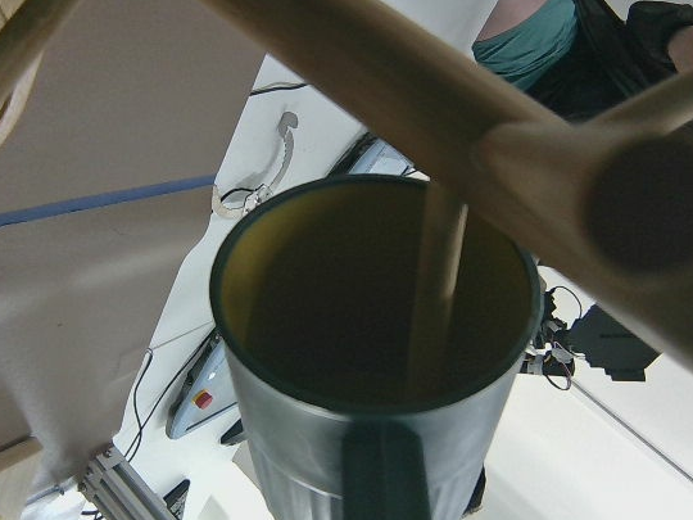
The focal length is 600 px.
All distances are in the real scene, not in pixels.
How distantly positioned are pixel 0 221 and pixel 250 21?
0.918 feet

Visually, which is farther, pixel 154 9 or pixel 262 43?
pixel 154 9

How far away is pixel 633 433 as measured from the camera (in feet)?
7.887

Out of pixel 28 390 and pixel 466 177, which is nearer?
pixel 466 177

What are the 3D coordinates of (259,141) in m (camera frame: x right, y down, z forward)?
(-0.104, -0.142, 0.714)

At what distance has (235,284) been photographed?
16.2cm

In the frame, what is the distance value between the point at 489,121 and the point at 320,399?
66 mm

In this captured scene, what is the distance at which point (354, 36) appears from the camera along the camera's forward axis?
4.91 inches

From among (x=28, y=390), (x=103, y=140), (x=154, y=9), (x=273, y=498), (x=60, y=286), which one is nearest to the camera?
(x=273, y=498)

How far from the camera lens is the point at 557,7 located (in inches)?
43.21

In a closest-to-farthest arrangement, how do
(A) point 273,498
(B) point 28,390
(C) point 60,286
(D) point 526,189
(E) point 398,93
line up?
1. (D) point 526,189
2. (E) point 398,93
3. (A) point 273,498
4. (C) point 60,286
5. (B) point 28,390

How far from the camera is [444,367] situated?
0.165 meters

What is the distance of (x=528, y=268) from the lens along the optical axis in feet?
0.494

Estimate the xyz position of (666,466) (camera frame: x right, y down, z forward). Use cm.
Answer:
(125.4, 81.0, 237.0)

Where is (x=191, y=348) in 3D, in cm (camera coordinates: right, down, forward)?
(-24.7, 14.2, 95.4)

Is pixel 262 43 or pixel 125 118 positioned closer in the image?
pixel 262 43

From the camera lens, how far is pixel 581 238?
3.14 inches

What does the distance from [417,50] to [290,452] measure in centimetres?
9.4

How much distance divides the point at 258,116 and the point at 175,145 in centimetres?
26.2

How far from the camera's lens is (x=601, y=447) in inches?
97.54

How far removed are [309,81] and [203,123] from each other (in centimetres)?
32.1

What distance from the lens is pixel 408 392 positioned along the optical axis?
16.8 centimetres

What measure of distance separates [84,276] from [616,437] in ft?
8.109
